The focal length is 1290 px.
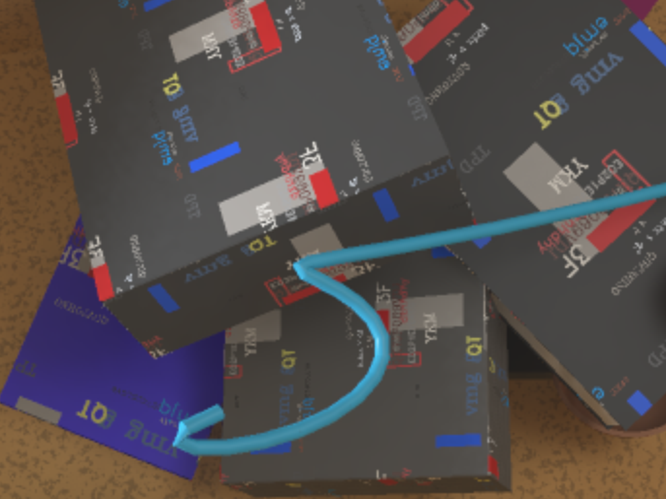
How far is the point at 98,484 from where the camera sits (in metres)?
0.725

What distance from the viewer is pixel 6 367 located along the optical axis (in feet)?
2.414

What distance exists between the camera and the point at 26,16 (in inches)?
29.38

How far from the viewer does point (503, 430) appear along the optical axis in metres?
0.673

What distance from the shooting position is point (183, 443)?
49.5 cm

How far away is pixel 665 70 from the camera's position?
0.683 metres

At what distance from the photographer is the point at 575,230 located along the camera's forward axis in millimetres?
668

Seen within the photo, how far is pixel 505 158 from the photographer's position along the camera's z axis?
67.0 centimetres
